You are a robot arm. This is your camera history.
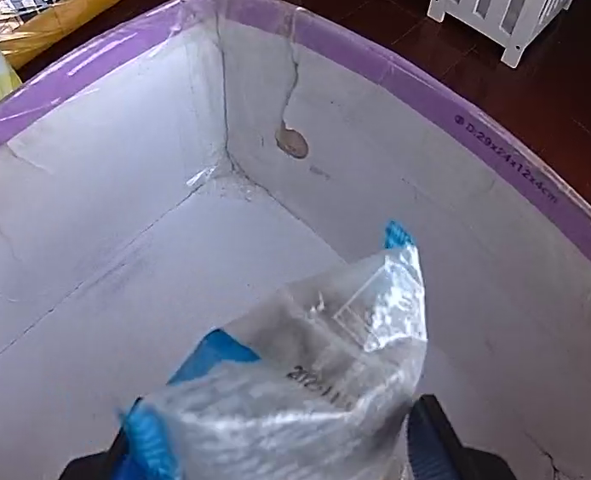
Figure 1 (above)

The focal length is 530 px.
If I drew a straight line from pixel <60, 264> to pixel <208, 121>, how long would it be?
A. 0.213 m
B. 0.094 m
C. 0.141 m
B
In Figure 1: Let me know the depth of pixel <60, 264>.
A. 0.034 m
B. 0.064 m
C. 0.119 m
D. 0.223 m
D
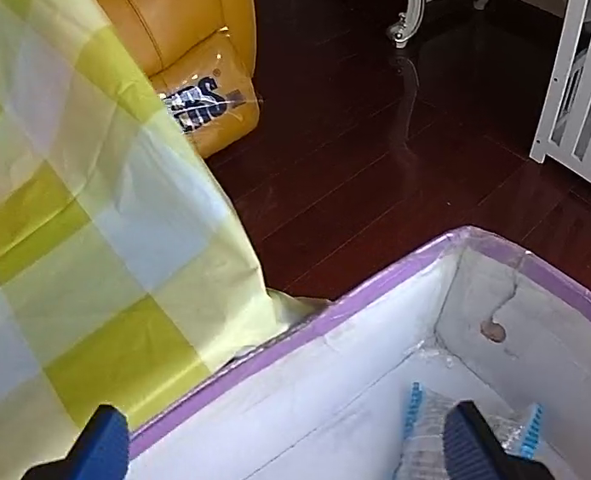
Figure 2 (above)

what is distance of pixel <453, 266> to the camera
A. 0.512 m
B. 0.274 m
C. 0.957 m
B
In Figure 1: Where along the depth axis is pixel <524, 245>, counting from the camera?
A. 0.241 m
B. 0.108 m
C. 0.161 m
C
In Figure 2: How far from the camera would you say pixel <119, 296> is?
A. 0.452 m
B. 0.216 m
B
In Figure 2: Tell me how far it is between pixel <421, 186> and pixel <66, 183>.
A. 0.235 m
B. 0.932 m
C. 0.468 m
B
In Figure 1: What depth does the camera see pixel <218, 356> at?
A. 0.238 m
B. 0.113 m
B
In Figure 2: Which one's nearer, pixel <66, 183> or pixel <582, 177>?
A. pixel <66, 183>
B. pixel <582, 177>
A
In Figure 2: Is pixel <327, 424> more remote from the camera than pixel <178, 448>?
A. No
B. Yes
B
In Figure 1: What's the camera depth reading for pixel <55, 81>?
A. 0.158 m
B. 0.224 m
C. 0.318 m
A
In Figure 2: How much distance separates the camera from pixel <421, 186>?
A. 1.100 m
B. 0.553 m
A
